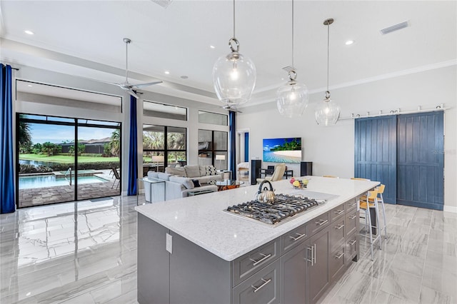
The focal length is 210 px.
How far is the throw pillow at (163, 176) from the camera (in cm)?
525.0
